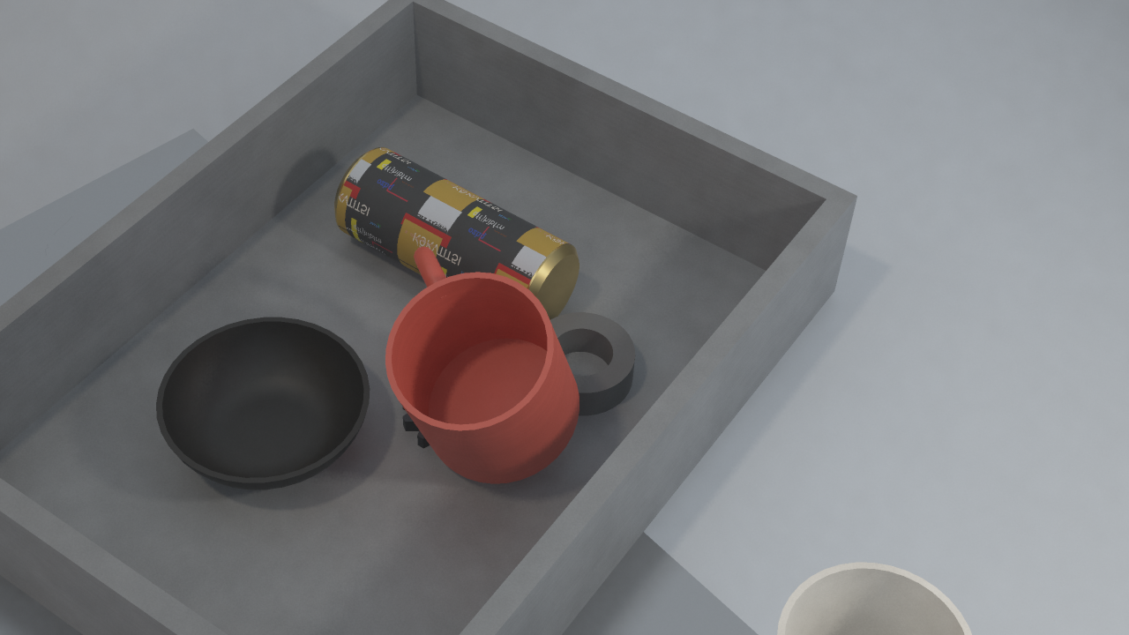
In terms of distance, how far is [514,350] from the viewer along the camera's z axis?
2.691 feet

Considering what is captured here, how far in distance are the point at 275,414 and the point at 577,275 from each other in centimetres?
17.8

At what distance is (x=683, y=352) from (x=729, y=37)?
27.9 centimetres

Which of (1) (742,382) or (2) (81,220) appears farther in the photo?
(2) (81,220)

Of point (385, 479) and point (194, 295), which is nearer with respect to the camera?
point (385, 479)

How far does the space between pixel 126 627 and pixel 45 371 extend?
17.1 centimetres

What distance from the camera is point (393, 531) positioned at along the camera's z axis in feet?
2.572

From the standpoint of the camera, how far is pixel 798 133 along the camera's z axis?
0.994 meters

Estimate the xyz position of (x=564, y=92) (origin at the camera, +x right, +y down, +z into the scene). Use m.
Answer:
(0.000, -0.128, 0.914)

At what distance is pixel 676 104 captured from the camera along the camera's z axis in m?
1.007

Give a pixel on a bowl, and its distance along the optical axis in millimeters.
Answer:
(263,402), 828 millimeters

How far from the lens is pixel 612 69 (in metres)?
1.028

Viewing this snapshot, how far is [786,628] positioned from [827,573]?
0.030 m

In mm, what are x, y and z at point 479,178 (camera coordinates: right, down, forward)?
(-50, -82, 949)

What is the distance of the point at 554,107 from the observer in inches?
36.49

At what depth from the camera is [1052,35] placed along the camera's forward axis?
1.066 metres

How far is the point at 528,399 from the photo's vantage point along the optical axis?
0.729 m
